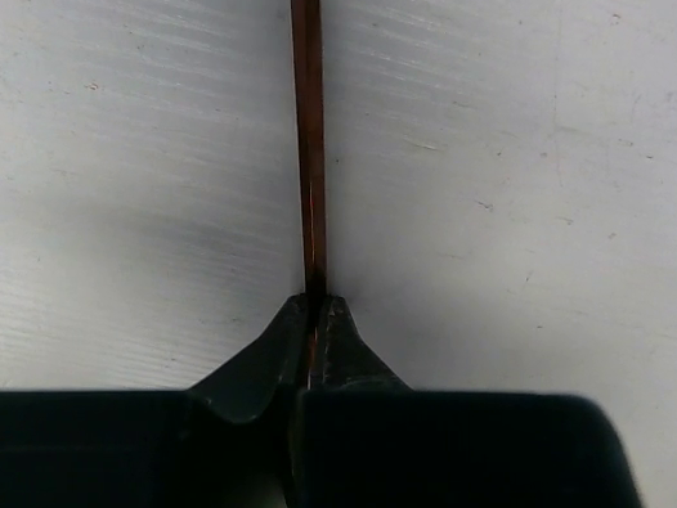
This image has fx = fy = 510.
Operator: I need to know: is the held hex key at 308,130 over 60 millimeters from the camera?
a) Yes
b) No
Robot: a
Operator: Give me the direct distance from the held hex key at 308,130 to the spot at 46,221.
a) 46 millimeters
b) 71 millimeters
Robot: b
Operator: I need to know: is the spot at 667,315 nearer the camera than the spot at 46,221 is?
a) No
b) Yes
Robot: a
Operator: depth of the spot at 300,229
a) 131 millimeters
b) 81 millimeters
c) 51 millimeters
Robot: a
